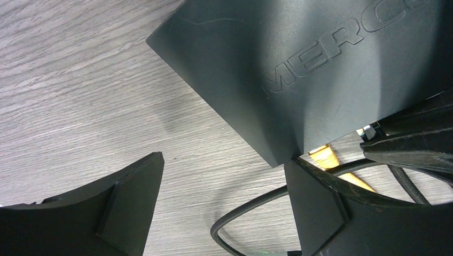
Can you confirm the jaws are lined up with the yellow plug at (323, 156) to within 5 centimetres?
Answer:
No
